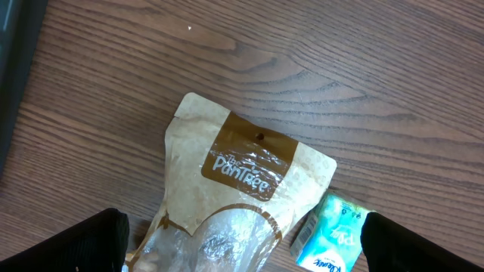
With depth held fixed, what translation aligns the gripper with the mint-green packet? 8cm right and 11cm down.
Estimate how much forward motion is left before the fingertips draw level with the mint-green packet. 9cm.
